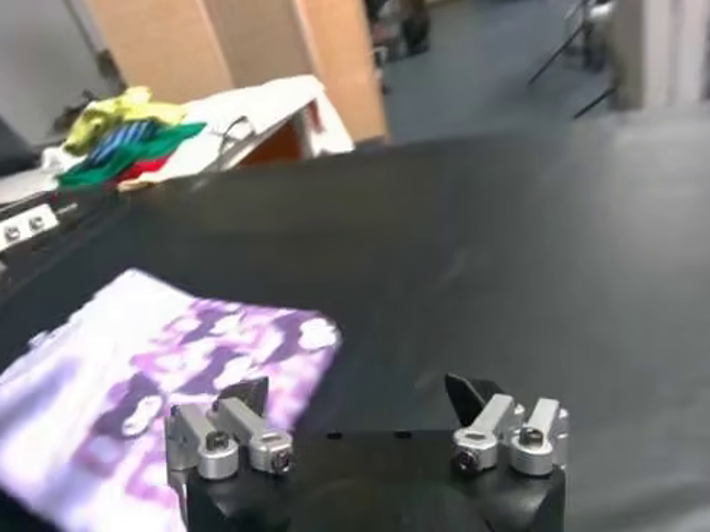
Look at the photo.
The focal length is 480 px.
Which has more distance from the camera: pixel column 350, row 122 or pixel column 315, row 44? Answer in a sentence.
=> That's pixel column 350, row 122.
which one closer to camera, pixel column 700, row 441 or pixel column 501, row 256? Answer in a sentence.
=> That's pixel column 700, row 441.
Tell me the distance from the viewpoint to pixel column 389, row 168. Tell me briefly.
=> Maybe 0.562 m.
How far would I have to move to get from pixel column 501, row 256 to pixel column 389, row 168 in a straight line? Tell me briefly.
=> Just about 0.236 m.
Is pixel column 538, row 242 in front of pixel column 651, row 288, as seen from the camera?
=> no
